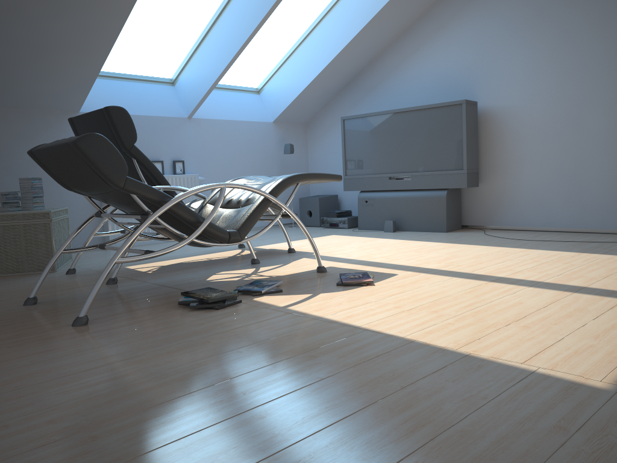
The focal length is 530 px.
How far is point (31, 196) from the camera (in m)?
4.696
